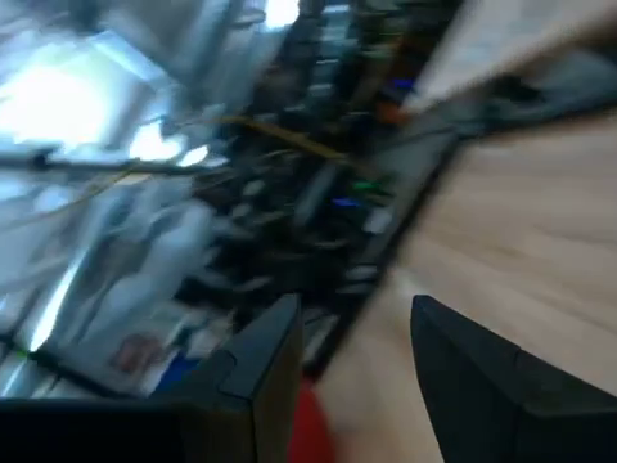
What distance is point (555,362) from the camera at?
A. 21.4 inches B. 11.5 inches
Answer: B
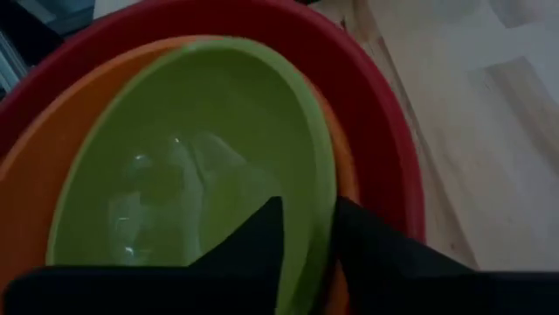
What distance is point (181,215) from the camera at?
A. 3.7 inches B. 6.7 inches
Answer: B
